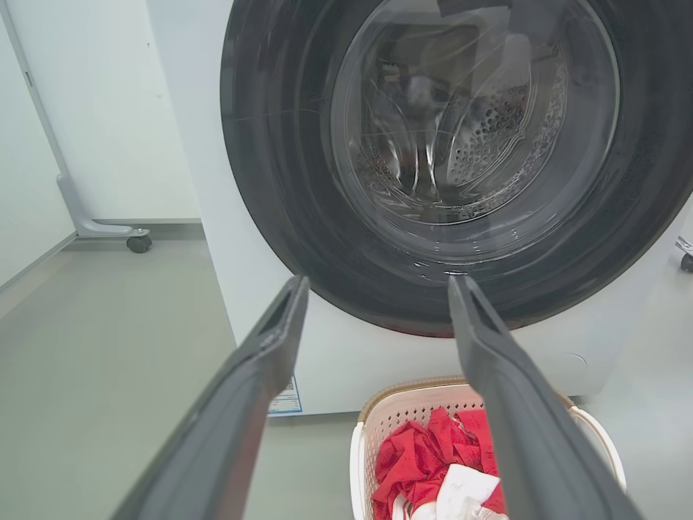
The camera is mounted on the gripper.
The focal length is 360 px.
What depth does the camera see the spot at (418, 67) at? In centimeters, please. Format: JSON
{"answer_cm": 35}
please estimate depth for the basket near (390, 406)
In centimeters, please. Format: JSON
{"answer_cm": 49}
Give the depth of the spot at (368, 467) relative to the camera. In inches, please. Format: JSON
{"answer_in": 17}
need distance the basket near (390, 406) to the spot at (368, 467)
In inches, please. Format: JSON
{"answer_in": 3}
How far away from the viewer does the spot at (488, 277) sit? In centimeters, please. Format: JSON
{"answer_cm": 43}
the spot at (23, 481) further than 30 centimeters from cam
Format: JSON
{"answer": true}
